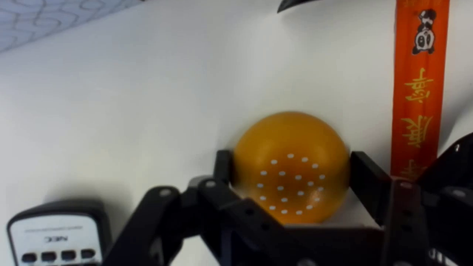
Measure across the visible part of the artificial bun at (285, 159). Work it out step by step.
Real size: about 7.0 cm
Edge pixels: (246, 130), (342, 202)
Apparent size = sqrt((342 - 246)^2 + (202 - 130)^2) = 120 px
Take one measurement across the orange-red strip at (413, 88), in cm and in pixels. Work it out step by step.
Real size: about 2.8 cm
Edge pixels: (393, 88), (443, 90)
Apparent size = sqrt((443 - 393)^2 + (90 - 88)^2) = 50 px
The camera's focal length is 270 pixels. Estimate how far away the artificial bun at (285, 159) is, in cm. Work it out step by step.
Depth = focal length * real size / apparent size = 270 * 7.0 / 120 = 15.8 cm
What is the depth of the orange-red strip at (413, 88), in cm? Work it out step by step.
Depth = focal length * real size / apparent size = 270 * 2.8 / 50 = 15.1 cm
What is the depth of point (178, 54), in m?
0.154
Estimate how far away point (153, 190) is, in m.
0.113
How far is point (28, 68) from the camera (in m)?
0.153
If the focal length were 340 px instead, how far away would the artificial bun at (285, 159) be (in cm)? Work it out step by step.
Depth = focal length * real size / apparent size = 340 * 7.0 / 120 = 19.8 cm
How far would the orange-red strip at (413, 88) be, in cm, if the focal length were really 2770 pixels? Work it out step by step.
Depth = focal length * real size / apparent size = 2770 * 2.8 / 50 = 155.1 cm
